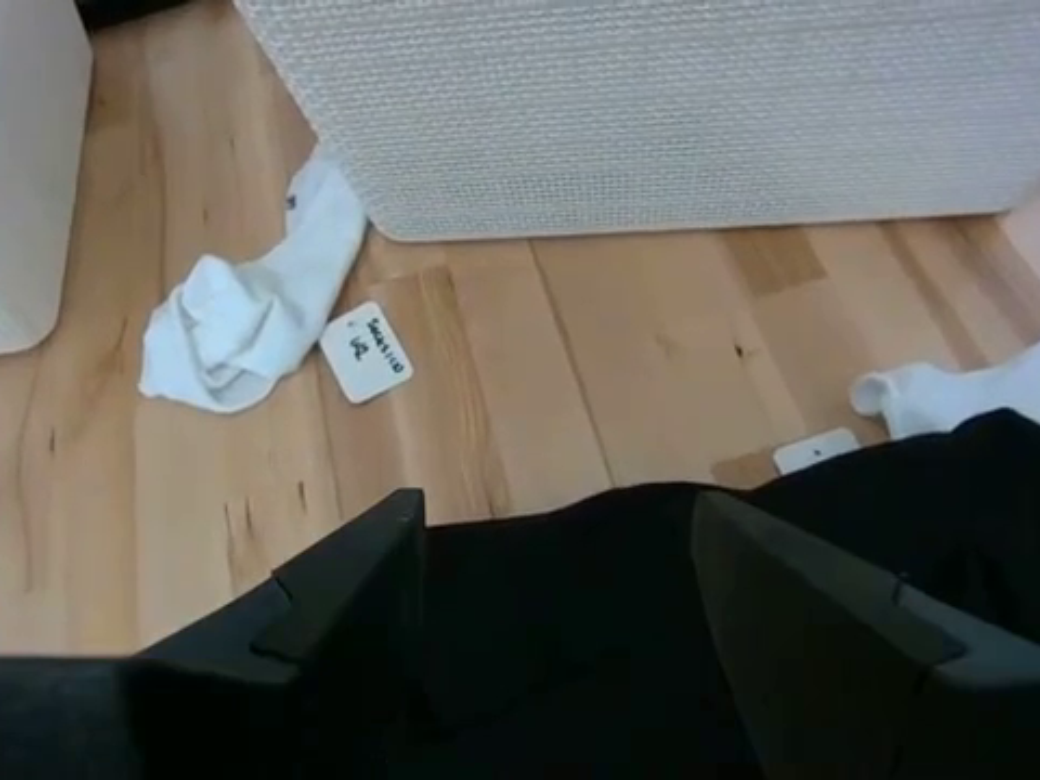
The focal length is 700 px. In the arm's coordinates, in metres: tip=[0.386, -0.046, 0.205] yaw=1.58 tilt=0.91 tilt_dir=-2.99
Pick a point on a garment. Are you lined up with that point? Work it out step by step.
Garment: at (235, 328)
Where the gripper would land if lowered straight down: (608, 665)
Error right in the picture ≈ -0.169 m
Error up in the picture ≈ 0.170 m
Picture right, in the arm's axes = (cos(yaw), sin(yaw)) = (cos(1.58), sin(1.58)) = (-0.009, 1.000)
Picture up, in the arm's axes = (-sin(yaw), cos(yaw)) = (-1.000, -0.009)
Move = error right × picture right + error up × picture up = -0.169 × (-0.009, 1.000) + 0.170 × (-1.000, -0.009) = (-0.168, -0.171) m
New position = tip + move = (0.386, -0.046) + (-0.168, -0.171) = (0.218, -0.217) m
Distance to move = √((-0.168)² + (-0.171)²) = 0.240 m
Lined up (within 0.02 m)? 0.240 ≥ 0.02, so no
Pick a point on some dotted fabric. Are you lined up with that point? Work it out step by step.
Dotted fabric: at (518, 118)
Where the gripper would land if lowered straight down: (608, 665)
Error right in the picture ≈ -0.017 m
Error up in the picture ≈ 0.210 m
Picture right, in the arm's axes = (cos(yaw), sin(yaw)) = (cos(1.58), sin(1.58)) = (-0.009, 1.000)
Picture up, in the arm's axes = (-sin(yaw), cos(yaw)) = (-1.000, -0.009)
Move = error right × picture right + error up × picture up = -0.017 × (-0.009, 1.000) + 0.210 × (-1.000, -0.009) = (-0.210, -0.019) m
New position = tip + move = (0.386, -0.046) + (-0.210, -0.019) = (0.176, -0.065) m
Distance to move = √((-0.210)² + (-0.019)²) = 0.211 m
Lined up (within 0.02 m)? 0.211 ≥ 0.02, so no
